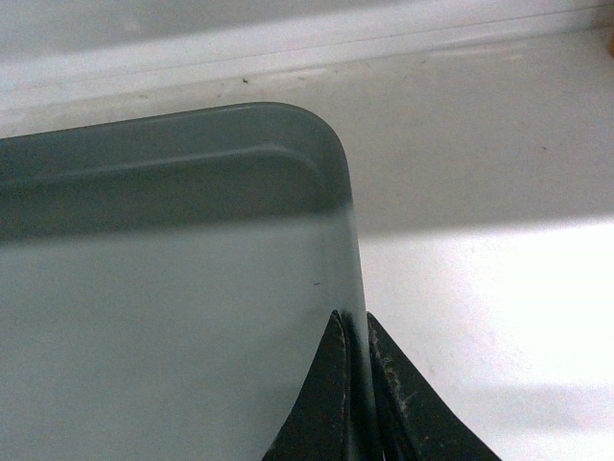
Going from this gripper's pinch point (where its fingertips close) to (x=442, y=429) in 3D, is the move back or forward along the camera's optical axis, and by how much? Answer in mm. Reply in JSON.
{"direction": "back", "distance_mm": 37}

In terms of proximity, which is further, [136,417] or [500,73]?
[500,73]

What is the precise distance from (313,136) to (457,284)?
0.137m

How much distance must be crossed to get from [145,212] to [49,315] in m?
0.044

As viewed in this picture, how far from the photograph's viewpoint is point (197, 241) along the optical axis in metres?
0.125

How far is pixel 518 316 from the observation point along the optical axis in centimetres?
20.5

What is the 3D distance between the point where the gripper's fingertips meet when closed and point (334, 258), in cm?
2.5

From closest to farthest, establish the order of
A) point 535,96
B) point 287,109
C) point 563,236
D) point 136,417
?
point 136,417, point 287,109, point 563,236, point 535,96

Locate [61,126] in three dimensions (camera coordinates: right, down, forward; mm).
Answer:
(-253, -112, 384)

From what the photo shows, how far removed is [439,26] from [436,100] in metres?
0.072

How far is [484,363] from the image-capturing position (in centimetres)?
19.3

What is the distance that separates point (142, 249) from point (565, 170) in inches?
10.46

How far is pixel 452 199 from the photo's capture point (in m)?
0.257

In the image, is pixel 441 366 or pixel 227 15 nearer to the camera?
pixel 441 366

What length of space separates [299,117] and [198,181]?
0.044 meters

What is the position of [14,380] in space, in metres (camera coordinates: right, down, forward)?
(-0.091, 0.044, 0.116)

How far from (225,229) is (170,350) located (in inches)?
1.58

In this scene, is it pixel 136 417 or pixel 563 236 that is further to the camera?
pixel 563 236

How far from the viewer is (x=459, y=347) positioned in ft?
0.656

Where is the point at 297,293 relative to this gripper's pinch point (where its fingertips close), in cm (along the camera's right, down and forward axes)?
(-1.4, -0.7, 1.1)

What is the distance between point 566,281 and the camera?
212 mm

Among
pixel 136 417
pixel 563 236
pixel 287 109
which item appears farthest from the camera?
pixel 563 236

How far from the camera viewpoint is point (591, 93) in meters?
0.297

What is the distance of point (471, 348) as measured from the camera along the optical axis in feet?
0.652

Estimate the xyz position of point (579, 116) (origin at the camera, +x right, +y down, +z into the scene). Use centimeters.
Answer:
(19.8, -9.0, 28.4)

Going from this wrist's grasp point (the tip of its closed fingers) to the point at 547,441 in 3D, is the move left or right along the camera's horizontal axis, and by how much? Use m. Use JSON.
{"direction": "right", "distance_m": 0.095}

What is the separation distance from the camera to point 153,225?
133mm
